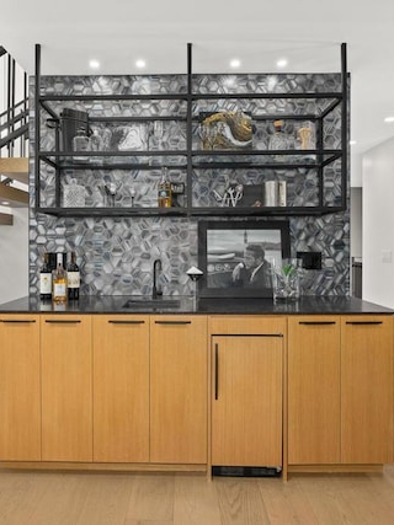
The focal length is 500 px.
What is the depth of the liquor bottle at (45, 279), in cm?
318.2
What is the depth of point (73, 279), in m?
3.258
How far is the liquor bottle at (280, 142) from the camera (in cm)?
331.8
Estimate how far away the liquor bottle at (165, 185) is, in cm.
335.7
